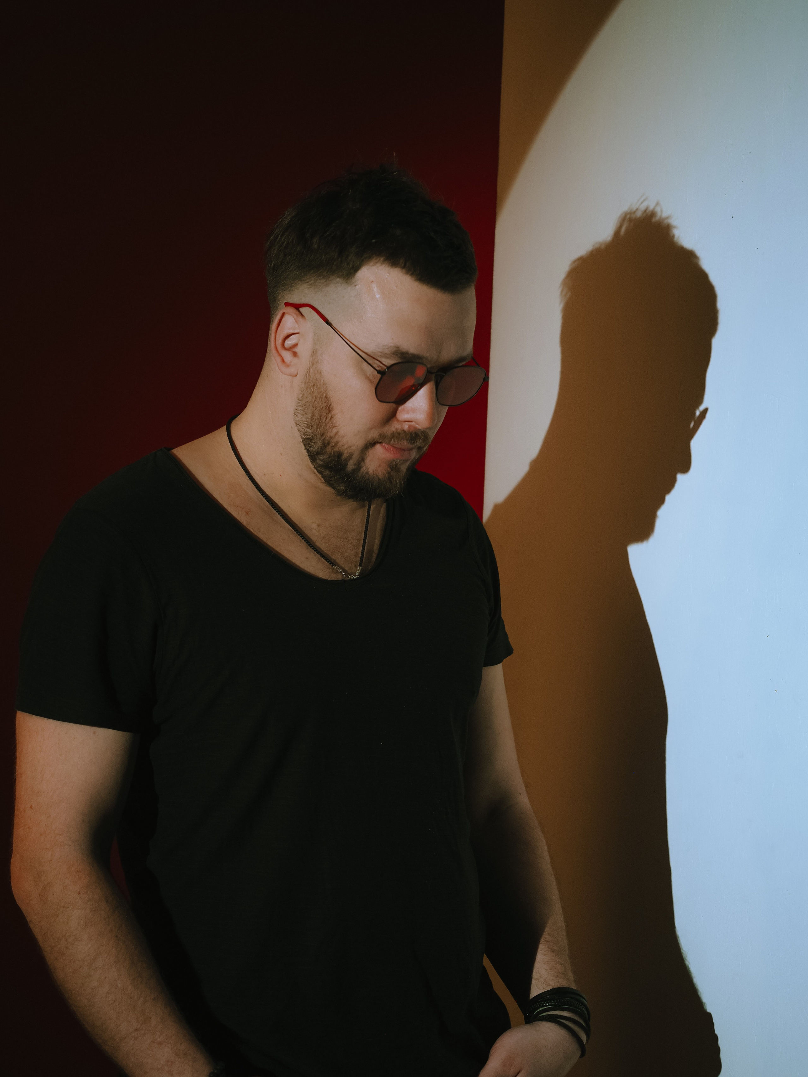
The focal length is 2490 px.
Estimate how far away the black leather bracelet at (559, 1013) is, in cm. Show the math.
Edge pixels: (581, 993), (581, 1057)
Physical size ≈ 5.8 cm
Size in pixels = 1057 − 993 = 64 px
Depth = focal length × physical size ÷ size in pixels = 2490 × 5.8 ÷ 64 = 225.7 cm
